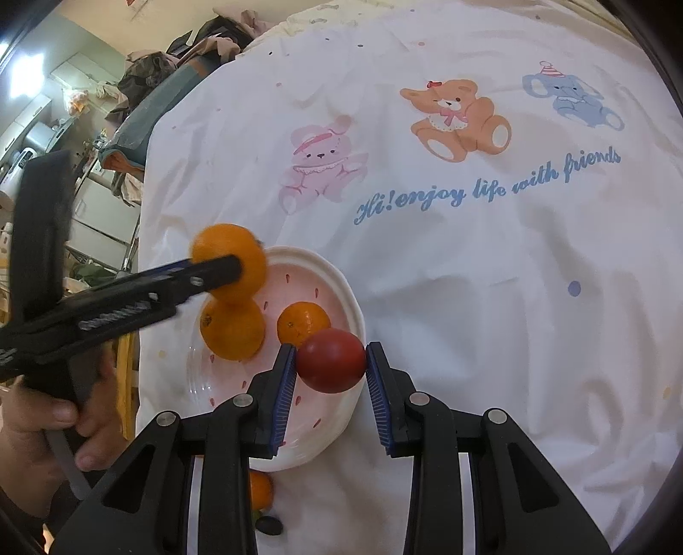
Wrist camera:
How much farther than the surface at (551, 291) is the surface at (315, 208) from the camera (inches)? Leave out the unit.
5.0

I'd like the distance from the camera to the surface at (252, 293). (in inches) Leave out the unit.
7.2

Can you see whether the surface at (183, 257) or the surface at (270, 364) is farther from the camera?
surface at (183, 257)

how far between the surface at (551, 291) and the surface at (270, 364)
(in inches) Leave out the unit.
9.2

Work out whether the surface at (418, 118) or the surface at (360, 139) is the more distant one.
surface at (360, 139)

